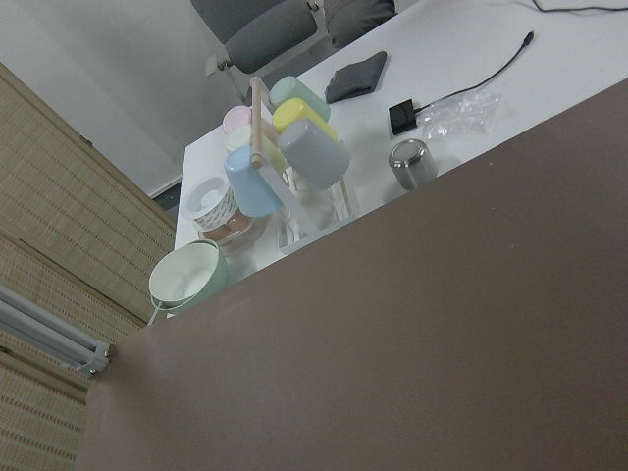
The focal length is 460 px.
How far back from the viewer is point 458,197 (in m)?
0.463

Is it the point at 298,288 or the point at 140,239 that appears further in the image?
the point at 140,239

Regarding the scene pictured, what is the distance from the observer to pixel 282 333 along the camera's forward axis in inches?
18.41

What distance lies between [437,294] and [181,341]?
30.8 centimetres

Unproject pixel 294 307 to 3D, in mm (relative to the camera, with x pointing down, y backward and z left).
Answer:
(73, -482, 21)

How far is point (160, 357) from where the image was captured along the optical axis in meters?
0.541

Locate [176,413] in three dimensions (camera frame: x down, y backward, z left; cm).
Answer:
(18.2, -47.2, 14.3)

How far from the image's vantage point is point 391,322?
0.411 m

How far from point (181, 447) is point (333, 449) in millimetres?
167

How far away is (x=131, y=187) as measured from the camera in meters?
1.481

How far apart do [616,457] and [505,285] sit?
0.469 ft

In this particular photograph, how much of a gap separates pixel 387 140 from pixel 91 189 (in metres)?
0.966

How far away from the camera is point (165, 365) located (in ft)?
1.731

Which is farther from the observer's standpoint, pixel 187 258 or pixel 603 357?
pixel 187 258

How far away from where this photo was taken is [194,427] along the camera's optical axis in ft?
1.470

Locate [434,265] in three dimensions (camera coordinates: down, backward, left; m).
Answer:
(0.025, -0.425, -0.111)

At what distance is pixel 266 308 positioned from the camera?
19.77 inches

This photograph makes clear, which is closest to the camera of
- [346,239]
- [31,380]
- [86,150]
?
[346,239]

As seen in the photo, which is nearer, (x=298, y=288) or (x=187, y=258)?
(x=298, y=288)

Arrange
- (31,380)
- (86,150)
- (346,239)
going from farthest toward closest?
(86,150), (31,380), (346,239)

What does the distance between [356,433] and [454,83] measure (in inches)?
24.27

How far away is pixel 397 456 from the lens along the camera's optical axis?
33.5cm

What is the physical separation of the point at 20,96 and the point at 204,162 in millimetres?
603
